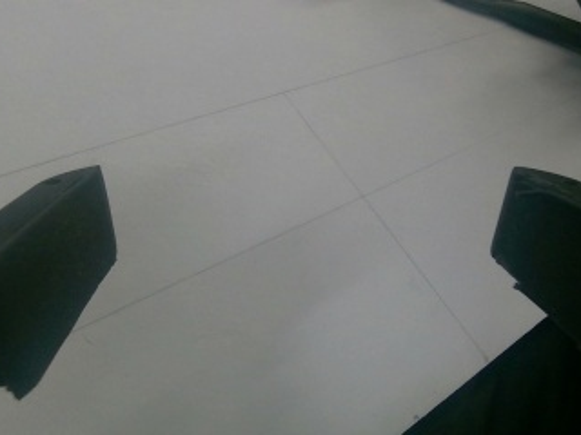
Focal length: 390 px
how far away is the point at column 340, row 51 from the camera in this shot
Reply in plain English.

It's 30 cm away.

Along the viewing direction, how far away is the point at column 462, row 403? Reply in plain English.

The camera is 18 cm from the point at column 462, row 403.

How far away does the point at column 474, row 171 sit from the point where this was shot? Reply in plain English.

I'd say 27 cm.

Out of the point at column 340, row 113 and the point at column 538, row 183, which is closer in? Reply in plain English.

The point at column 538, row 183 is closer.

Which is closer: the point at column 213, row 343, the point at column 22, row 318? Reply in plain English.

The point at column 22, row 318 is closest.

I'm wondering how far the point at column 213, row 343 is from the point at column 340, row 51. Reply in plain English.

roughly 24 cm

